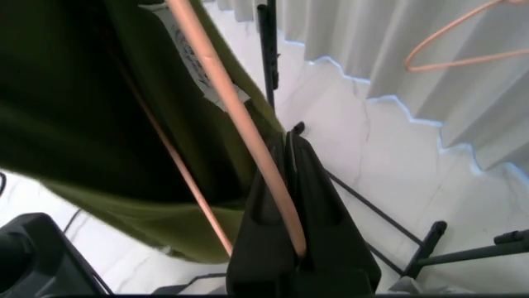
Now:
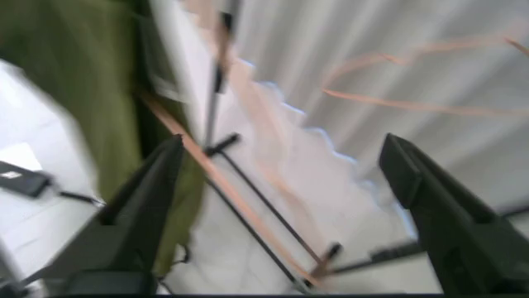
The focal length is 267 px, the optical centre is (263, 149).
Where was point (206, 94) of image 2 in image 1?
[262, 89]
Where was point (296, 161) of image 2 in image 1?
[372, 137]
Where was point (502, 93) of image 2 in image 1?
out of view
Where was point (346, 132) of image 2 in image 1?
[427, 93]
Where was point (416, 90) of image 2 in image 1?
[521, 20]
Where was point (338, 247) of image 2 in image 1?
[444, 226]
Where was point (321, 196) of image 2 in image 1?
[409, 171]
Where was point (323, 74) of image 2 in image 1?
[386, 34]
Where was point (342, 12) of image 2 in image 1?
out of view
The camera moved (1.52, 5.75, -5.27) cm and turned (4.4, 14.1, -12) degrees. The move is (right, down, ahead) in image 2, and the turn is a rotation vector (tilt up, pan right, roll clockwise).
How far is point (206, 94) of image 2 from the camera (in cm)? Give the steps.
Same point in image 1: (262, 89)
Lens distortion: small
Without the rotation = (262, 89) rotated by (-4.4, -14.1, 12) degrees = (207, 103)
Disparity in y = 103 - 94 = 9 px, too small to triangulate
Depth ≈ 148.2 cm
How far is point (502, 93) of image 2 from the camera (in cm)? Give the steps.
Same point in image 1: out of view, so can't triangulate
Depth ≈ 82.7 cm
